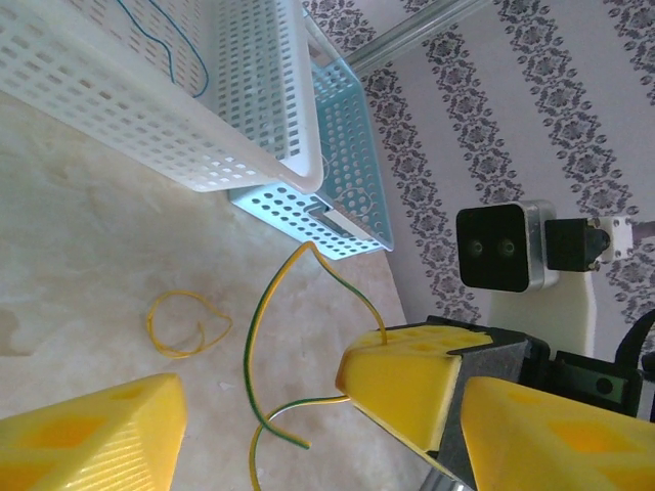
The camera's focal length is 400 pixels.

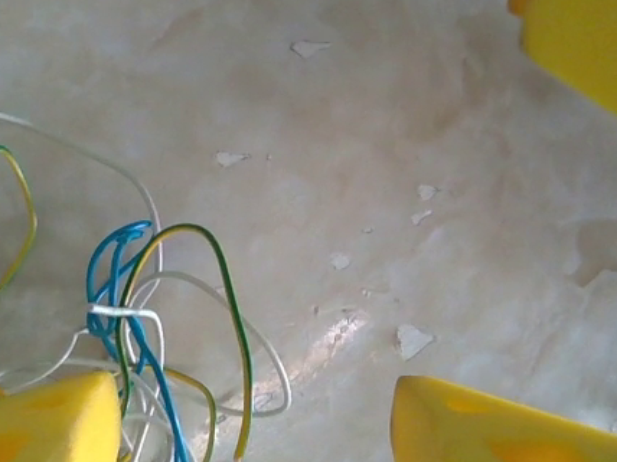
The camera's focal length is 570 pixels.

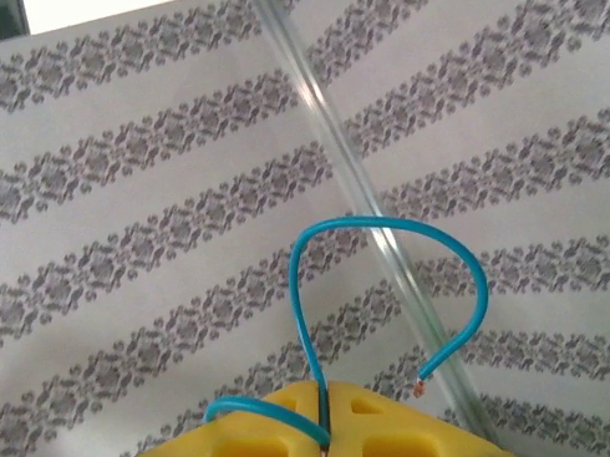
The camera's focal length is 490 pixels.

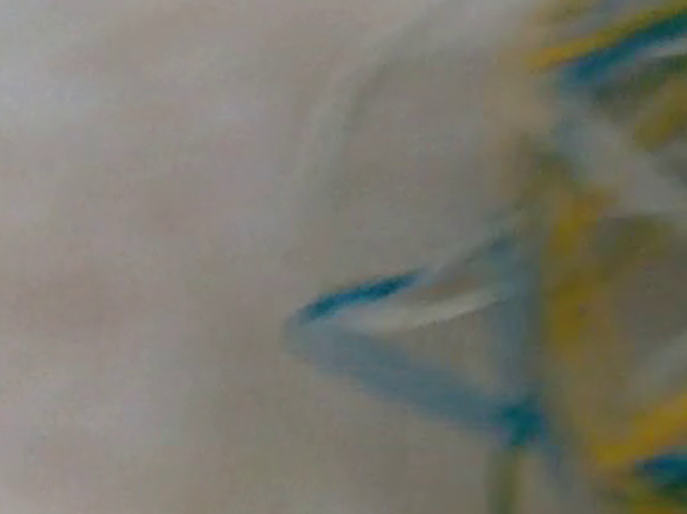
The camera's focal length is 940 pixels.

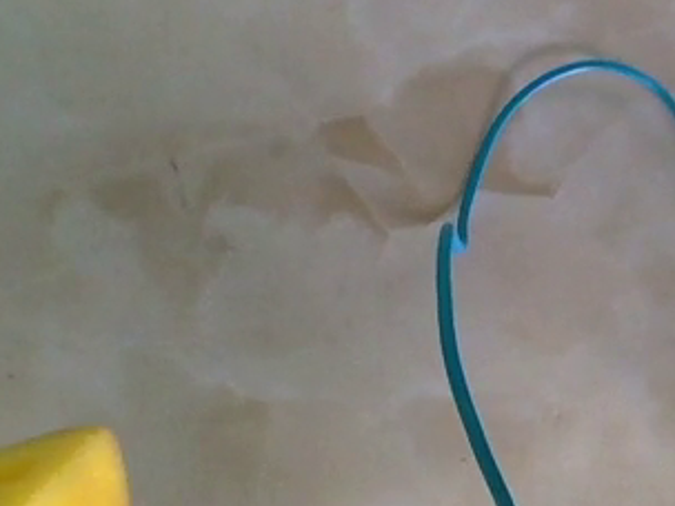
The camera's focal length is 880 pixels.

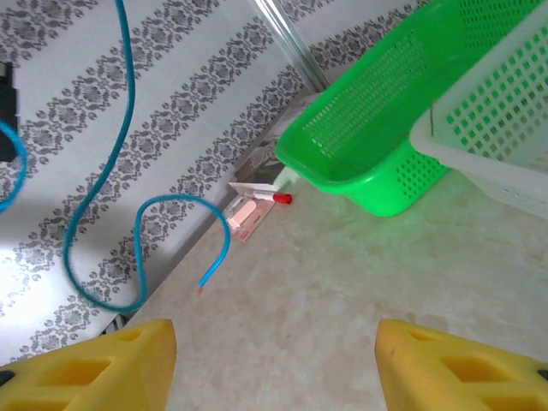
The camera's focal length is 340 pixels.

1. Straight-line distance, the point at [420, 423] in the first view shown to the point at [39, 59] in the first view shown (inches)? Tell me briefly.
9.4in
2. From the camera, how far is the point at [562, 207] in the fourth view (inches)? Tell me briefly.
Approximately 4.5in.
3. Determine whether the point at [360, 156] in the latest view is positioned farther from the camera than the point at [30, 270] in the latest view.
No
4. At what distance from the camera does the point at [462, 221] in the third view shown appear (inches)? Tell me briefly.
Roughly 27.9in.
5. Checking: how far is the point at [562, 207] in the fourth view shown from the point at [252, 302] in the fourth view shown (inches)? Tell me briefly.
Roughly 1.6in.
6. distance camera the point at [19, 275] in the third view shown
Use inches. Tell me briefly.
I'd estimate 24.8in.
